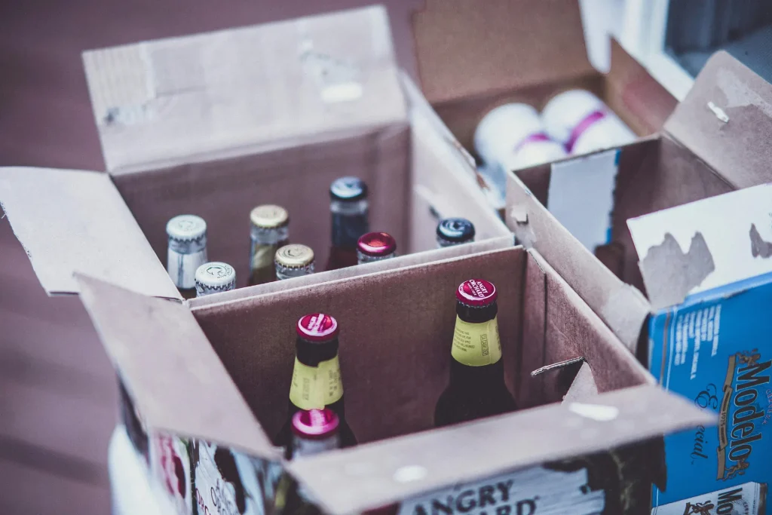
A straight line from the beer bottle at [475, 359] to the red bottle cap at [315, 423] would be 0.154 m long.
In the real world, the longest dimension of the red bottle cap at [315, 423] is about 0.031 m.
